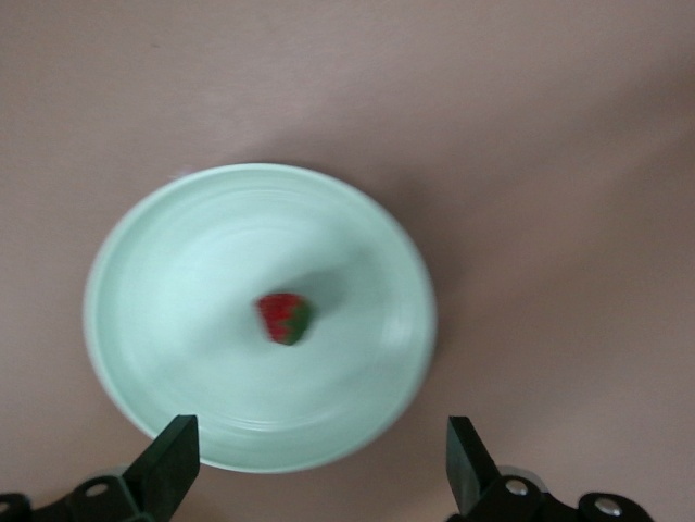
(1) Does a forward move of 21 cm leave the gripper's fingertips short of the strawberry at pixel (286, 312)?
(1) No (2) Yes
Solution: (1)
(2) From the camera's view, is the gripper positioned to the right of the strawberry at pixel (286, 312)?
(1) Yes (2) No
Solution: (1)
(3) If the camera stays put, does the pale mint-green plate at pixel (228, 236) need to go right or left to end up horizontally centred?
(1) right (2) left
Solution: (1)
